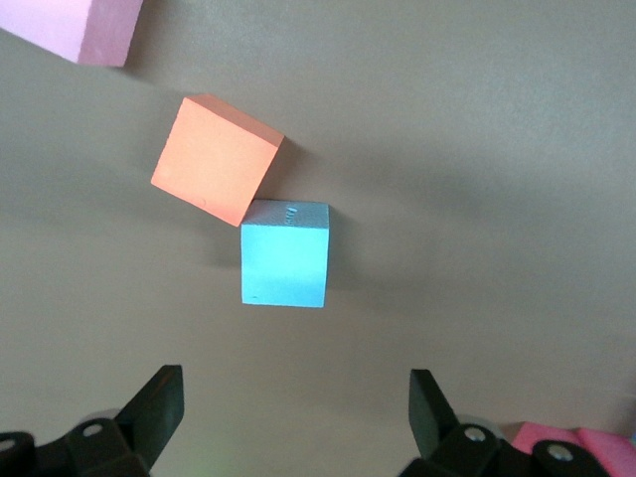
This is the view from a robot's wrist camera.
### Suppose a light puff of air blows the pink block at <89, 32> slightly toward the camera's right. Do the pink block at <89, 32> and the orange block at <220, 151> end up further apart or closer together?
closer together

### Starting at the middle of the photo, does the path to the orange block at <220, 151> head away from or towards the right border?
away from

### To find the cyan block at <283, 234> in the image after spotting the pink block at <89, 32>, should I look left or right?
right

